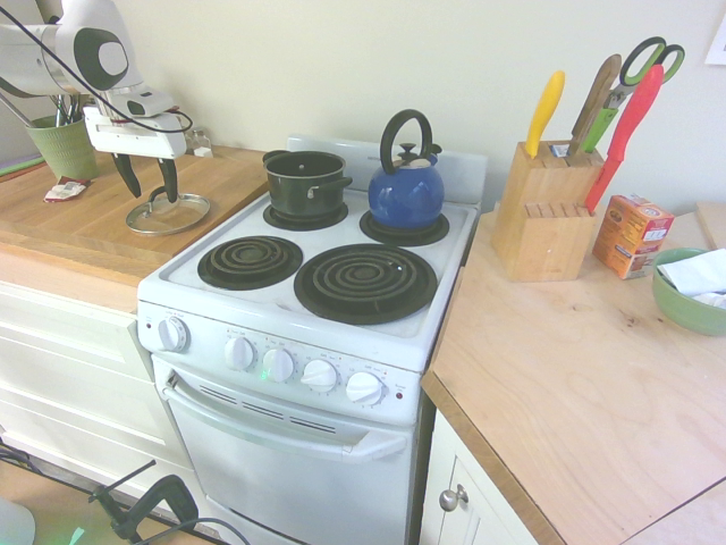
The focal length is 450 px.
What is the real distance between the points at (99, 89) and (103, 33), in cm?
8.0
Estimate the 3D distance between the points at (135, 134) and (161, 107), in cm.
8.2
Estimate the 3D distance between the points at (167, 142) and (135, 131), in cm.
7.3
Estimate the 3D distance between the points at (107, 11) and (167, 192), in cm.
30.4
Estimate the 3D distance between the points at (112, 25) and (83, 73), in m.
0.12
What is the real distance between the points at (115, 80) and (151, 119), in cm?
8.4
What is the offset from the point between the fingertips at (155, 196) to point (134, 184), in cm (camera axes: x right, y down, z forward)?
-4.1, -2.4, -0.6
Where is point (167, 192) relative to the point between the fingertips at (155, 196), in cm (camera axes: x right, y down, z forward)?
3.8, -0.3, -3.4
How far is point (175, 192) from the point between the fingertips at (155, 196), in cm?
5.1
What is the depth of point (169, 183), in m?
0.86
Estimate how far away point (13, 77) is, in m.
0.65
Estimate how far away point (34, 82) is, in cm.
65.9
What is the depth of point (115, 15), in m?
0.71
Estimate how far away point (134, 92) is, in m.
0.76
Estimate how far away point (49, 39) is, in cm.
63.1
